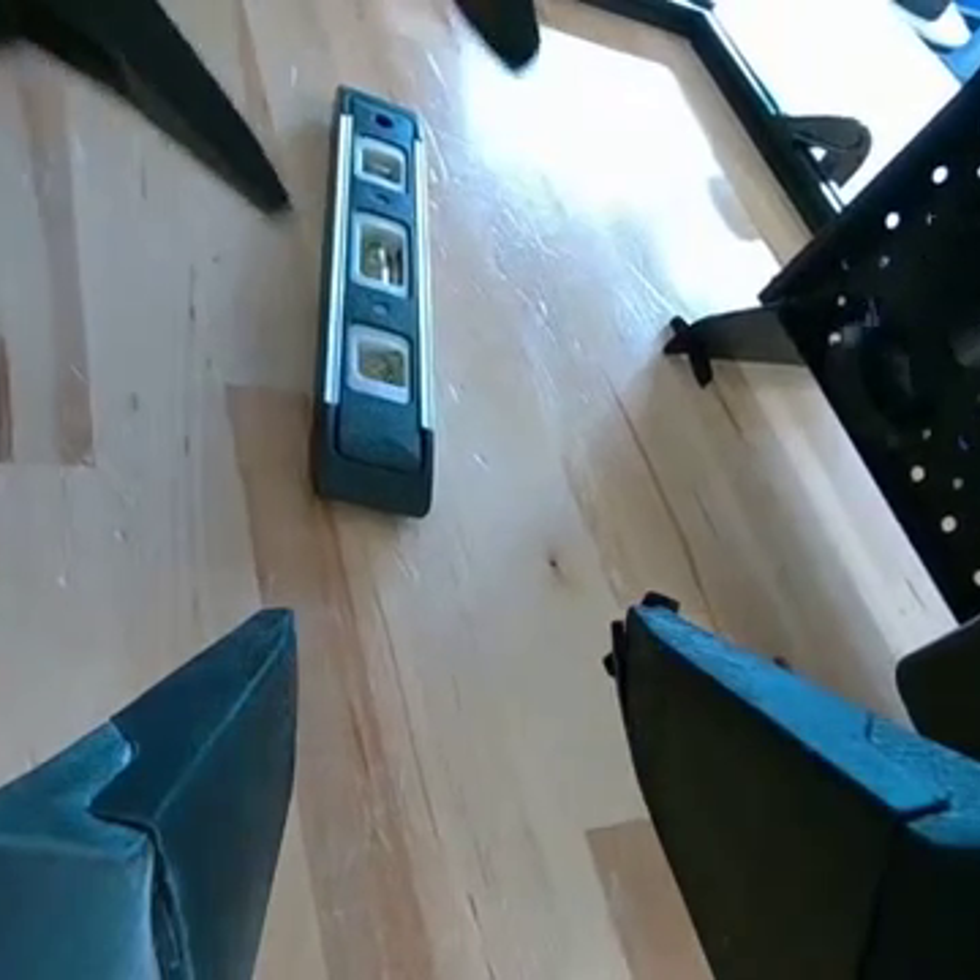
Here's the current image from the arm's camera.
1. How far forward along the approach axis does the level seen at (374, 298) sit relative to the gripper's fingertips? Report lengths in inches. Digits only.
9.4
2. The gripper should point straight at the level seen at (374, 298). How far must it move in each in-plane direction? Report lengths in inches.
left 0.5, up 0.3
